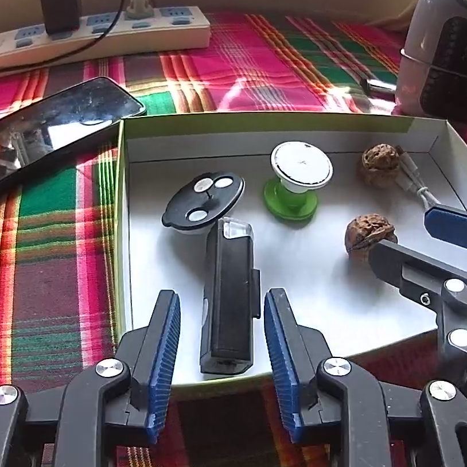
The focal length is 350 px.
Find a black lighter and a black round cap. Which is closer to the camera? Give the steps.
Black lighter: at (228, 296), depth ≈ 14.0 cm
Black round cap: at (202, 202), depth ≈ 18.0 cm
Depths: 14.0 < 18.0
Closer: black lighter
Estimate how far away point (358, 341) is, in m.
0.16
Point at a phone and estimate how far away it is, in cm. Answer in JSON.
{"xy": [31, 144], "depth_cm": 21.3}
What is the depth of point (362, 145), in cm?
24.0
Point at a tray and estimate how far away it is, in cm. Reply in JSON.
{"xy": [459, 153], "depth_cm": 22.3}
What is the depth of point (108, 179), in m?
0.21
